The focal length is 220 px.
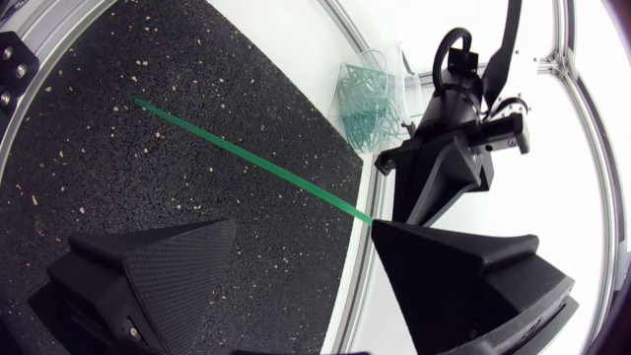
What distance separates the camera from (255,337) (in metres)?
0.260

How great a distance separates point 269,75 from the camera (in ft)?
1.092

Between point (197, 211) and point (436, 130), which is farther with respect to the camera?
point (197, 211)

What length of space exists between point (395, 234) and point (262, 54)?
33.6 centimetres

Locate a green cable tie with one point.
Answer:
(258, 162)

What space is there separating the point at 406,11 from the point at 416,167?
60.6cm

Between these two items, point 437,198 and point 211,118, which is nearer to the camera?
point 437,198

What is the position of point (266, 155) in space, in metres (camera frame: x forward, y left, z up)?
(0.319, 0.057, 0.016)

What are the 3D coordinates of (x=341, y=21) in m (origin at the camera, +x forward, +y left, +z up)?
(0.564, -0.106, 0.435)

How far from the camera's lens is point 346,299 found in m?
0.488

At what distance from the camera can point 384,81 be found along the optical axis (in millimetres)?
407

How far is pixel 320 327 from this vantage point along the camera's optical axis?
0.381 meters

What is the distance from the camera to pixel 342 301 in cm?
47.6

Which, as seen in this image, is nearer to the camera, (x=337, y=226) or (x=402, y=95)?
(x=402, y=95)

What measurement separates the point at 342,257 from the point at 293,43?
0.462 m

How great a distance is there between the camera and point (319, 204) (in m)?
0.407

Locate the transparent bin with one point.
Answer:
[376,100]

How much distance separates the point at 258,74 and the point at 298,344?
48.0 cm

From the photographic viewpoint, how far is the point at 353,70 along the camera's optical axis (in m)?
0.510
